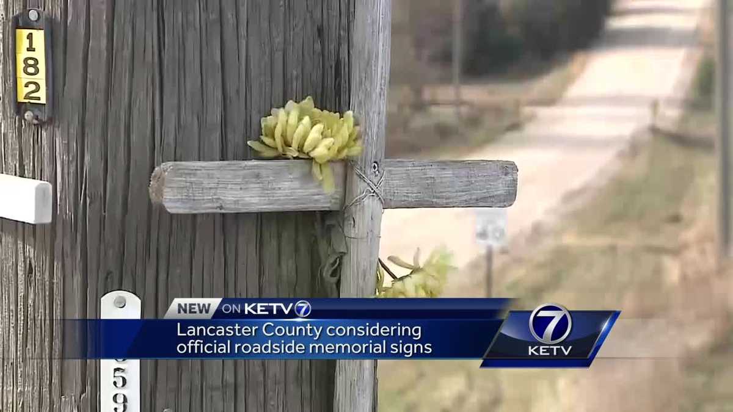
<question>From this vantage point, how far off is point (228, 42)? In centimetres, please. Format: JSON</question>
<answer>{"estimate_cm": 112.2}</answer>
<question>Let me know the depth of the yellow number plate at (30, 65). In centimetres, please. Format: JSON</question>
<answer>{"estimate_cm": 111.5}</answer>
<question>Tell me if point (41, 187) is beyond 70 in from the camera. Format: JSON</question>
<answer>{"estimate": false}</answer>
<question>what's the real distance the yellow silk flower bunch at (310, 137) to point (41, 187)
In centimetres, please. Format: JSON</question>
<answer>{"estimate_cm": 22.5}</answer>
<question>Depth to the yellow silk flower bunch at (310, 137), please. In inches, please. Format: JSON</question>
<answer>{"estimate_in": 43.4}</answer>
